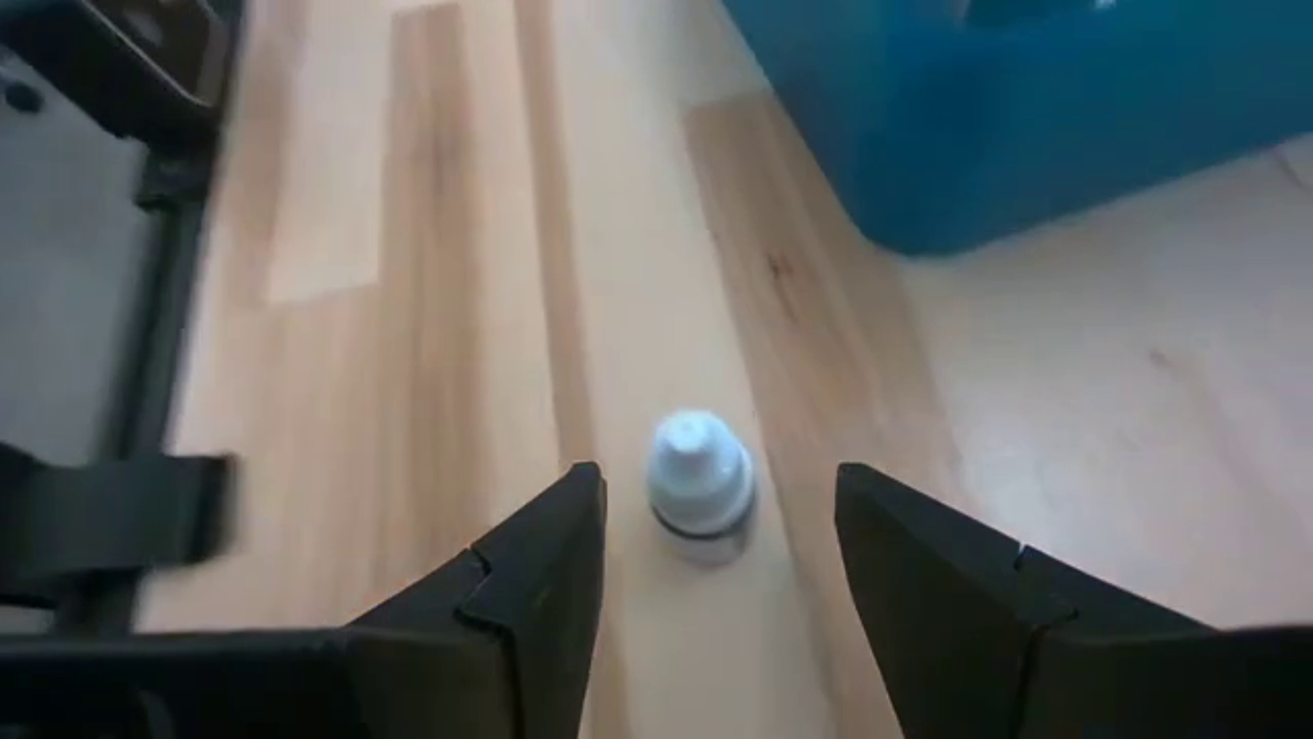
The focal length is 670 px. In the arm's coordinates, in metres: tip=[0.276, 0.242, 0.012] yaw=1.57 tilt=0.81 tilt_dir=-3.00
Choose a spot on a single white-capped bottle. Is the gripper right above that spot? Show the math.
Single white-capped bottle: pixel (698, 487)
Spot straight below the gripper: (722, 487)
Gap right in the image ≈ -0.003 m
Gap up in the image ≈ -0.003 m
Image right, in the arm's axes = (cos(yaw), sin(yaw)) = (cos(1.57), sin(1.57)) = (0.001, 1.000)
Image up, in the arm's axes = (-sin(yaw), cos(yaw)) = (-1.000, 0.001)
Move = gap right * image right + gap up * image up = -0.003 * (0.001, 1.000) + (-0.003) * (-1.000, 0.001) = (0.003, -0.003) m
Target = tip + move = (0.276, 0.242) + (0.003, -0.003) = (0.279, 0.239) m
Distance to move = sqrt(0.003^2 + (-0.003)^2) = 0.004 m
Lined up (within 0.02 m)? 0.004 < 0.02, so yes
